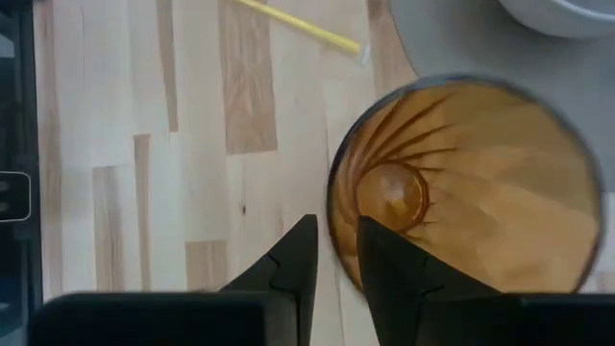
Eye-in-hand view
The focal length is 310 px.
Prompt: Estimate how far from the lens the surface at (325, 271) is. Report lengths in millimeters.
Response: It's 249mm away.

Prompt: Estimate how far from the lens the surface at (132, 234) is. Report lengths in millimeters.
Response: It's 269mm away.

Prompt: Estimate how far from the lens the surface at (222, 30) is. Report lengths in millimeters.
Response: It's 272mm away.

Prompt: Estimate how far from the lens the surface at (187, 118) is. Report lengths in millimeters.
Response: It's 271mm away.

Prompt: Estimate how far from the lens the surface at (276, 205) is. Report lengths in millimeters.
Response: It's 258mm away.

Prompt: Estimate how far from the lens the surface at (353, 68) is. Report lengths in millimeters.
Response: It's 260mm away.

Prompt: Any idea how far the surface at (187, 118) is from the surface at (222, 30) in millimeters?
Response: approx 83mm

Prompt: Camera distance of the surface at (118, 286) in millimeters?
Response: 267mm or so.

